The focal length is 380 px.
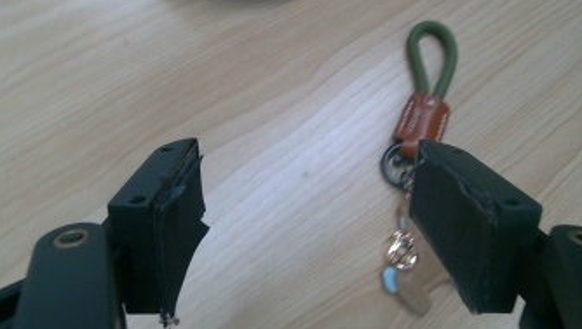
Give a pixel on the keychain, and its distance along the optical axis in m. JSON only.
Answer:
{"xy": [424, 120], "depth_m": 0.215}

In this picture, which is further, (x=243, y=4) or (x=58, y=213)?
(x=243, y=4)

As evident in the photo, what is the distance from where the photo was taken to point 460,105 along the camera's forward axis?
0.773 ft

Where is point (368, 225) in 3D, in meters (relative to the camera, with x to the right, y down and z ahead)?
(0.041, 0.032, 0.200)

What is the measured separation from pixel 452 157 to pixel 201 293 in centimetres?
13.4

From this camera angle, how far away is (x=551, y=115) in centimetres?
23.7

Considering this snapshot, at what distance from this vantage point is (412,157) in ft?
0.69

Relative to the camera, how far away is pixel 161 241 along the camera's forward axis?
0.08 metres

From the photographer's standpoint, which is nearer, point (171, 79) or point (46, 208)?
point (46, 208)

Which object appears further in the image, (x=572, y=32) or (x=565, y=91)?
(x=572, y=32)

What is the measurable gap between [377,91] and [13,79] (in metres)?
0.22

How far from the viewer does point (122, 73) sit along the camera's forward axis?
225 millimetres

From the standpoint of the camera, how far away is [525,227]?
75 mm

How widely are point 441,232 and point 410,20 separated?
0.672 ft

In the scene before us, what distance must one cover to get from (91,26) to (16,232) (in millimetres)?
132

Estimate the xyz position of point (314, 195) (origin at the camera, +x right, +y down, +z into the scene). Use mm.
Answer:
(13, 17, 204)

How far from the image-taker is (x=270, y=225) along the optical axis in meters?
0.20

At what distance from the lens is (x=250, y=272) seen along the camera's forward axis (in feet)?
0.61
